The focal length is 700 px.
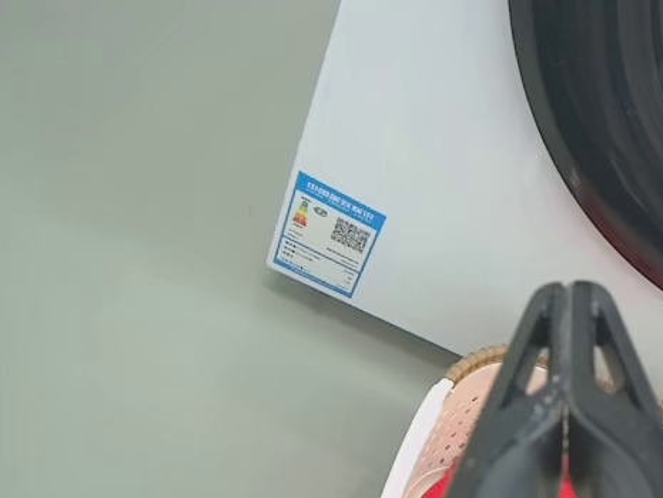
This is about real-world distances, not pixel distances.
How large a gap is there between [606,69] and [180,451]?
0.39 m

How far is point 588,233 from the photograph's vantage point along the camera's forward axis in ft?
1.48

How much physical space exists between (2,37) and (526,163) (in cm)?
53.3

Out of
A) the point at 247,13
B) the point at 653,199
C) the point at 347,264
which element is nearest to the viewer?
the point at 653,199

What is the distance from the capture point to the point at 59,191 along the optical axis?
0.66 metres

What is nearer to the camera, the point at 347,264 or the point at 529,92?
the point at 529,92

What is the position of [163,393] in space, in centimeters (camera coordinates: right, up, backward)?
(-11.6, -10.6, -56.1)

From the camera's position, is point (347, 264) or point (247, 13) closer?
point (347, 264)

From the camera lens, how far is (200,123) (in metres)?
0.75

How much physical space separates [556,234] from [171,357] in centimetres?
30.6

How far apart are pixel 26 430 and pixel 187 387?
0.332 ft

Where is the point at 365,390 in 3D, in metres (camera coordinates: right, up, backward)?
(0.029, -0.119, -0.601)

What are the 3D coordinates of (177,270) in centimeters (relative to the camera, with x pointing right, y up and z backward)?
(-11.9, -1.9, -63.6)

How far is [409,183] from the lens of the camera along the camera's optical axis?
499 mm

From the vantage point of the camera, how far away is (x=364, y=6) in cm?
43.2

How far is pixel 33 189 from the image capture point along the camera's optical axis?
2.141 ft

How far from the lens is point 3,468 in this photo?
50.4 centimetres

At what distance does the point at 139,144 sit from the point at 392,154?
307 millimetres

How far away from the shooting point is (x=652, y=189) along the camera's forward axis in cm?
38.8

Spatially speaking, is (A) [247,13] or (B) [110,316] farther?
(A) [247,13]

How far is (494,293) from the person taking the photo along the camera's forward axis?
1.735 ft

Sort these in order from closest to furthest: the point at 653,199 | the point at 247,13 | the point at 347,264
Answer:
the point at 653,199, the point at 347,264, the point at 247,13

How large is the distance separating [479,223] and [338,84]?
5.14 inches
